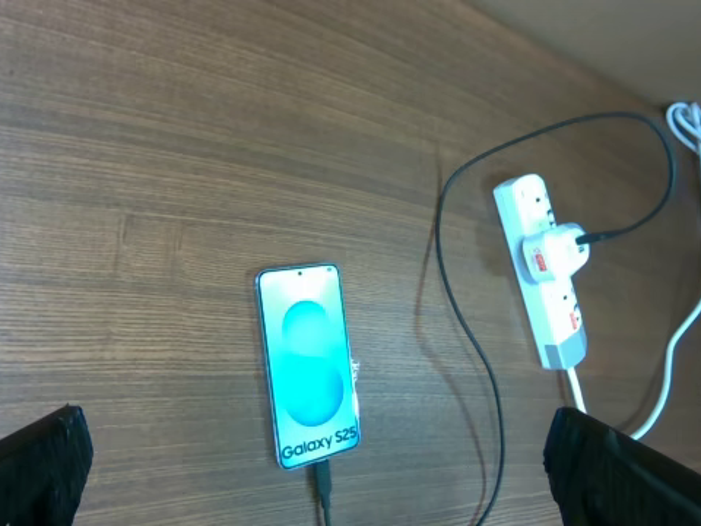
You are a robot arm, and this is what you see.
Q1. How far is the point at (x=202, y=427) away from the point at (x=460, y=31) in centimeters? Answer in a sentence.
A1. The distance of the point at (x=202, y=427) from the point at (x=460, y=31) is about 45.6 centimeters.

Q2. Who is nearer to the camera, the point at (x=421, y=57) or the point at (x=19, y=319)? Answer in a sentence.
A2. Of the point at (x=421, y=57) and the point at (x=19, y=319), nearest the camera position is the point at (x=19, y=319).

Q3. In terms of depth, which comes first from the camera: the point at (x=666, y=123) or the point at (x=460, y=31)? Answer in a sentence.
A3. Between the point at (x=666, y=123) and the point at (x=460, y=31), the one more in the foreground is the point at (x=460, y=31).

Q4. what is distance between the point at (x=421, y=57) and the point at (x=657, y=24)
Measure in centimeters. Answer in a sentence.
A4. The real-world distance between the point at (x=421, y=57) and the point at (x=657, y=24) is approximately 30.2 centimeters.

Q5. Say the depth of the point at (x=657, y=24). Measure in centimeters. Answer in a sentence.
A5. Measured from the camera, the point at (x=657, y=24) is 55.5 centimeters away.

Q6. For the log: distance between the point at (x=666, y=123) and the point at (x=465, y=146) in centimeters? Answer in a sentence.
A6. The real-world distance between the point at (x=666, y=123) and the point at (x=465, y=146) is approximately 45.0 centimeters.

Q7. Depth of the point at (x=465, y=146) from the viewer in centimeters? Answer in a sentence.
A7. The scene depth at the point at (x=465, y=146) is 48.9 centimeters.

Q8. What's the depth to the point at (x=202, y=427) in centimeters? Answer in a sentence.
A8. In camera coordinates, the point at (x=202, y=427) has a depth of 31.7 centimeters.

